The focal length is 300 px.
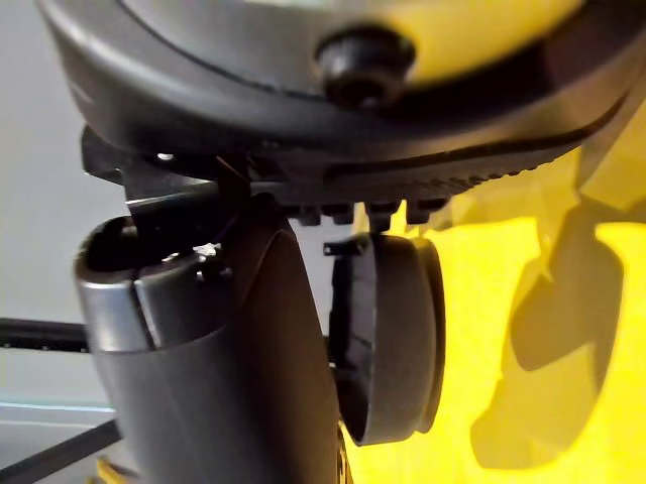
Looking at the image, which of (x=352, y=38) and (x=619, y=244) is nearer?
(x=352, y=38)

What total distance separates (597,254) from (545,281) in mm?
21

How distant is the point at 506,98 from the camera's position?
0.056 metres

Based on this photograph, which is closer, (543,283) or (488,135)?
(488,135)

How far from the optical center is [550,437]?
110mm

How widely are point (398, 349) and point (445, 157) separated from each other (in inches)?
5.55

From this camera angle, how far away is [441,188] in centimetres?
8.7

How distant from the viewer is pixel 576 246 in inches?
3.87

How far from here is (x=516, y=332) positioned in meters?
0.125

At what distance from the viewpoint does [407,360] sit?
0.183 meters

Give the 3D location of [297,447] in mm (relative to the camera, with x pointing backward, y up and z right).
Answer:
(-69, -45, -7)

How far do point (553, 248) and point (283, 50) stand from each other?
0.108 metres

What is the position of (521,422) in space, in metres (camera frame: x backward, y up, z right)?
(-0.123, -0.072, 0.078)

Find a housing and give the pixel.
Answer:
[389,344]

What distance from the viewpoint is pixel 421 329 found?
0.183m

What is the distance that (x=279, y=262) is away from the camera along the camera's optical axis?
6.9 centimetres

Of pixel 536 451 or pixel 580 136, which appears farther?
pixel 536 451

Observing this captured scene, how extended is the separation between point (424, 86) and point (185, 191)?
0.053m
